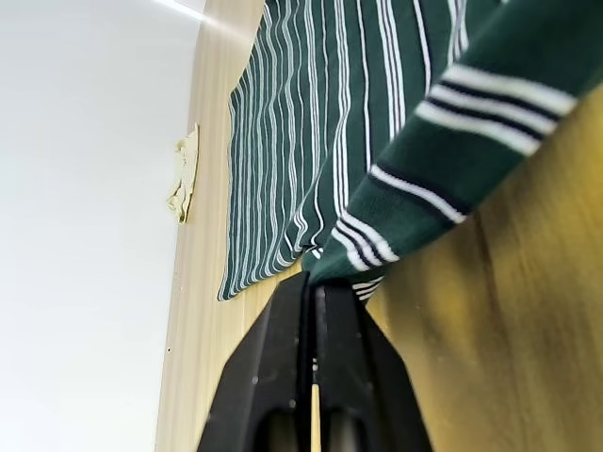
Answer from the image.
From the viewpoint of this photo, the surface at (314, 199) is 0.163 meters away.
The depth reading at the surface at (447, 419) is 0.109 meters.
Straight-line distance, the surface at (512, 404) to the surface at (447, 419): 0.026 meters.
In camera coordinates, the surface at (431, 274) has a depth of 0.118 meters.
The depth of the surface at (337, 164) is 0.148 meters.
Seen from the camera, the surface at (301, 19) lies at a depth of 0.227 meters.
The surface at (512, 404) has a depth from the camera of 0.091 meters.
